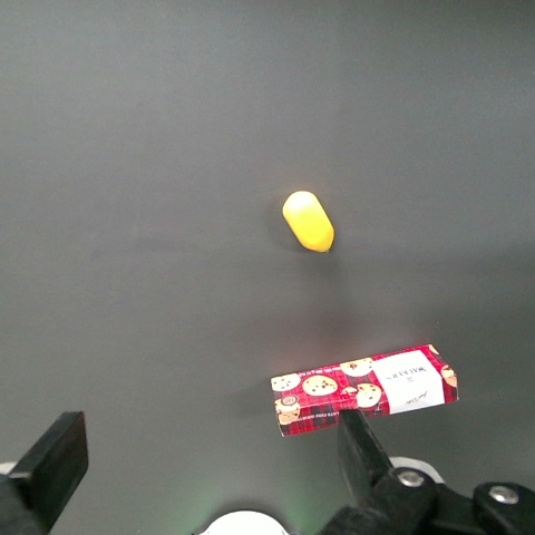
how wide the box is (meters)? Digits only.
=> 0.077
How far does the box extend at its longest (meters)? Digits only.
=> 0.241
